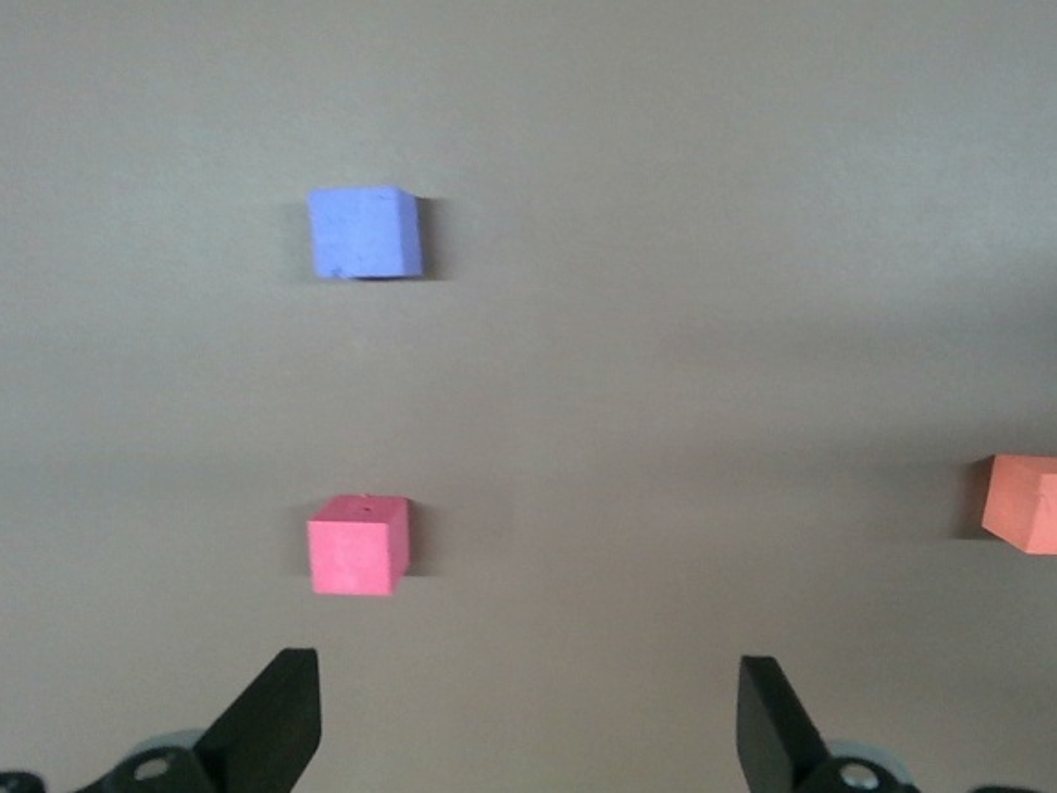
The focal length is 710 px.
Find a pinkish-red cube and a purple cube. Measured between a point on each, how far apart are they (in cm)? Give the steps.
Pinkish-red cube: pixel (360, 544), depth: about 53.3 cm
Purple cube: pixel (366, 232), depth: about 48.3 cm
Gap in the image plane: about 22.1 cm
Depth gap = 53.3 - 48.3 = 5.0 cm
Distance = sqrt(gap in the image plane^2 + depth gap^2) = sqrt(22.1^2 + 5.0^2) = 22.7 cm
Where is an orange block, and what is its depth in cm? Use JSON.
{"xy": [1050, 505], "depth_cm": 51.8}
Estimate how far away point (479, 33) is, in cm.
50.8
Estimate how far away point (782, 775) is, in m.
0.119
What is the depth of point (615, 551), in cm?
59.3
